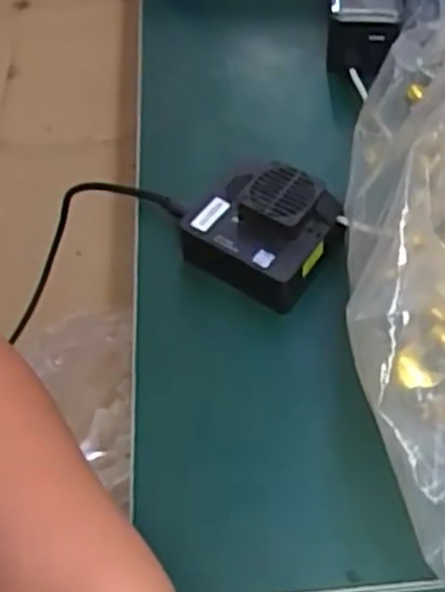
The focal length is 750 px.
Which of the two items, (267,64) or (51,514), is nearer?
(51,514)

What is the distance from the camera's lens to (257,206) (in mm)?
432

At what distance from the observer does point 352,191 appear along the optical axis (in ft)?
1.355

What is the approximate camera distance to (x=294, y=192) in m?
0.434

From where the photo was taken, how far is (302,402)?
0.418 m

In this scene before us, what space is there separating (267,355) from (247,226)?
75mm

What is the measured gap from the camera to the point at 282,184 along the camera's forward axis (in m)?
0.437

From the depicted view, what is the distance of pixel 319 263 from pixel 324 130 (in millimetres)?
124

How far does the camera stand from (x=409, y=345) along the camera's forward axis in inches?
15.72

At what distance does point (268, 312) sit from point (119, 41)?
1.573 m

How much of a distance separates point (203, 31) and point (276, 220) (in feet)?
0.811

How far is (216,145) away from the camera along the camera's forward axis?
51.6 centimetres

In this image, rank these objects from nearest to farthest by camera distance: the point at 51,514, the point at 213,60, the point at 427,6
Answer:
the point at 51,514
the point at 427,6
the point at 213,60

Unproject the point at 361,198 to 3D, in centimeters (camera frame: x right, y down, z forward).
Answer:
(7.5, -5.3, 39.8)

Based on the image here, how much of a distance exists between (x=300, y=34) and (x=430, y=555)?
41.4cm

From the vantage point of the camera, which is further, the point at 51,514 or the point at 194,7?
the point at 194,7

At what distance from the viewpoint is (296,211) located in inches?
16.81

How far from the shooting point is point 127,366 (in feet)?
3.049

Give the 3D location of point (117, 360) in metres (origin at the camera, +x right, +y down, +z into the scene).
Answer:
(-0.127, 0.077, 0.935)

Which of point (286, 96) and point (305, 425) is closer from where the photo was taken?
point (305, 425)

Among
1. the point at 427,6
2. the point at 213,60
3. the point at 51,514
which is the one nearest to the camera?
the point at 51,514

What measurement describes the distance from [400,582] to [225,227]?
0.208m

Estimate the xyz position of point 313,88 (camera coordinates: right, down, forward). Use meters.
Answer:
(0.068, -0.155, 0.550)
